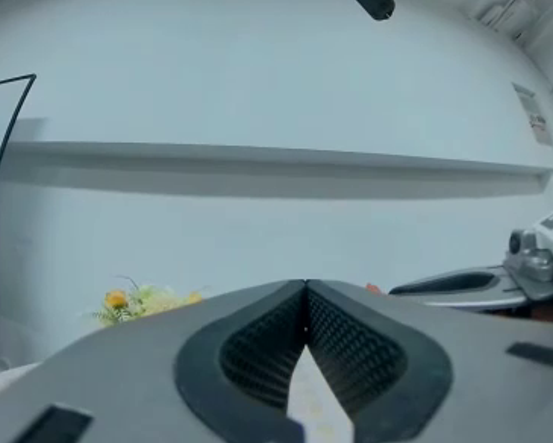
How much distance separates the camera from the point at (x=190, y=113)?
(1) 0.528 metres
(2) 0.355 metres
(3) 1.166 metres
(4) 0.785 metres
4
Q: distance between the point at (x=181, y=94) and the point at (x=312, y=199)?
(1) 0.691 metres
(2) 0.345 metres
1
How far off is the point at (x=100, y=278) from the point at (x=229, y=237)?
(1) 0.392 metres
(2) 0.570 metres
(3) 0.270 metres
2
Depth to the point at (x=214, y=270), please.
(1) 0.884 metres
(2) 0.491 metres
1
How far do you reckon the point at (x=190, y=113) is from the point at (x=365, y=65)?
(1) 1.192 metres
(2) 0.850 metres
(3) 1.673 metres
2
